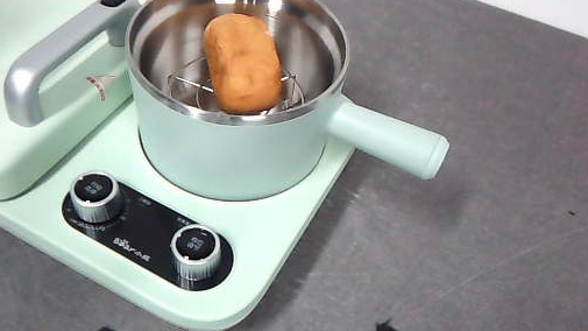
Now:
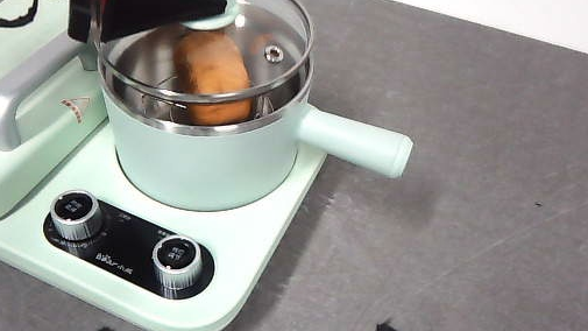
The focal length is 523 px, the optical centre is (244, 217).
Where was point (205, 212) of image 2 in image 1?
[227, 201]
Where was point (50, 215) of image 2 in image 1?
[69, 195]
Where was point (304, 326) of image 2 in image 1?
[320, 325]
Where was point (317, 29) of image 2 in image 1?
[352, 13]
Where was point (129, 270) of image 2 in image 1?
[147, 257]
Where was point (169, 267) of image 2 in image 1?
[187, 257]
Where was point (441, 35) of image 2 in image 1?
[482, 26]
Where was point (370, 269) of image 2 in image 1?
[392, 270]
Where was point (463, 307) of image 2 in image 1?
[486, 315]
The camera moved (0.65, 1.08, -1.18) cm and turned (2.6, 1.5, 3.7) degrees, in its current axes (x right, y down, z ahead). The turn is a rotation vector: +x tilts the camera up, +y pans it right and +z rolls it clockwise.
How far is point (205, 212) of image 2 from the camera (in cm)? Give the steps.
Match in image 1: (227, 201)
Lens distortion: small
Without the rotation = (227, 201) rotated by (-2.6, -1.5, -3.7) degrees = (213, 226)
Parallax in y = 226 − 212 = 14 px
Pixels from centre = 226 − 217 = 9 px
Depth = (focal length × move down − pixels from centre × move ahead) / parallax = (523 × 1.08 − 9 × (-1.18)) / 14 = (564.84 − (-10.62)) / 14 = 575.46 / 14 = 41.1 cm
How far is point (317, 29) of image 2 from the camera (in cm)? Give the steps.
Match in image 1: (352, 13)
Lens distortion: small
Without the rotation = (352, 13) rotated by (-2.6, -1.5, -3.7) degrees = (324, 35)
Parallax in x = 324 − 317 = 7 px, too small to triangulate
Estimated depth ≈ 65.8 cm
